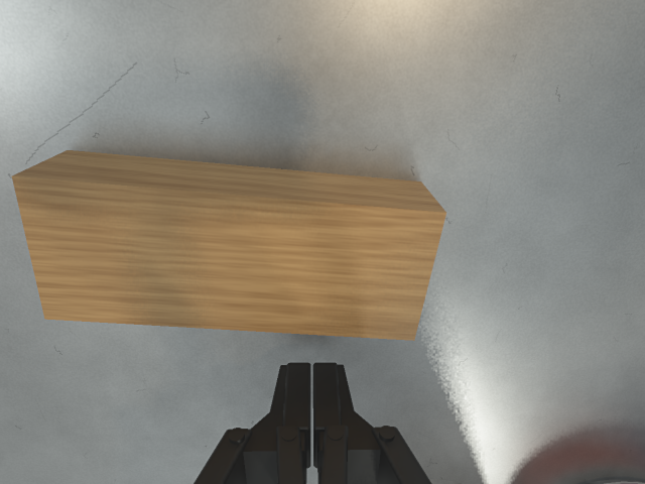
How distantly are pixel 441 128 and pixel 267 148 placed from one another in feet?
0.181

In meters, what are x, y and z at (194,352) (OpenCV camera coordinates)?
(-0.051, 0.044, 0.165)

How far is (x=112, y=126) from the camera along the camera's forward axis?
126 millimetres

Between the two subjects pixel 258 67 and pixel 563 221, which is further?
pixel 563 221

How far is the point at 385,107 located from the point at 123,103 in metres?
0.078

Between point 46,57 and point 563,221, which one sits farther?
point 563,221

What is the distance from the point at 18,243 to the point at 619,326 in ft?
0.748

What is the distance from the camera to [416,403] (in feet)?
0.598

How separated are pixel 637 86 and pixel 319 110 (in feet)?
0.319

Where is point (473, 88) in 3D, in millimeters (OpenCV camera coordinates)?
(45, -46, 125)

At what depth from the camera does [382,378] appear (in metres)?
0.175

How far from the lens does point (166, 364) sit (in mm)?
167

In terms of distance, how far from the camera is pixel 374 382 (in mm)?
176

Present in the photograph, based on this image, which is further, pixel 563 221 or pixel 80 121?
pixel 563 221

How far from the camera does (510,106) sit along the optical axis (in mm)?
128

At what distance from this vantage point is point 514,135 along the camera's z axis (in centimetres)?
13.2

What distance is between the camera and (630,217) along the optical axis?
5.75 inches

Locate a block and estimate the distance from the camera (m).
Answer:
[228,245], 0.114 m
